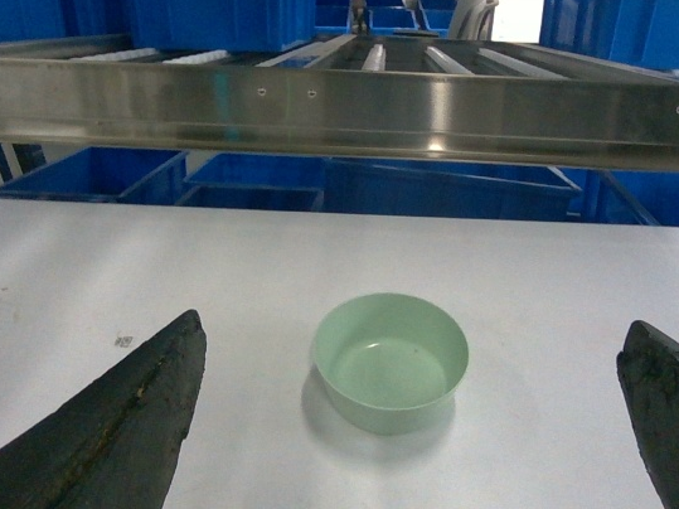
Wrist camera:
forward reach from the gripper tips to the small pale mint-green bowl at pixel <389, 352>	24.2 centimetres.
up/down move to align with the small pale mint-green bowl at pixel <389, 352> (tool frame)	24.5 centimetres down.
